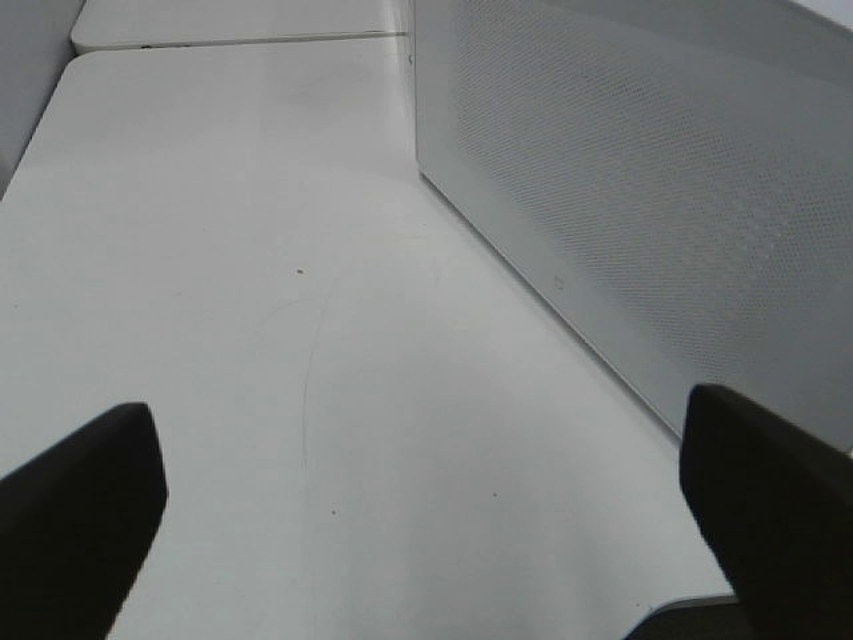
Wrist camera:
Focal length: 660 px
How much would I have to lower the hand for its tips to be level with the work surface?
25.4 cm
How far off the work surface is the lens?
36.6 cm
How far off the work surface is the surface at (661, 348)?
6.4 cm
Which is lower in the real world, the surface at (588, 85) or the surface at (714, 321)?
the surface at (714, 321)
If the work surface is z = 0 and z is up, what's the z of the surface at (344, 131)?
0.0 cm
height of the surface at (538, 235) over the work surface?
6.0 cm
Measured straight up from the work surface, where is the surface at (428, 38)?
13.4 cm
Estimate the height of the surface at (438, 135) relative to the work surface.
6.5 cm
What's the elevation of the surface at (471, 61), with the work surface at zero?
14.3 cm
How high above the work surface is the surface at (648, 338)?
6.1 cm
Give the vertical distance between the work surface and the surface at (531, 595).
0.0 cm
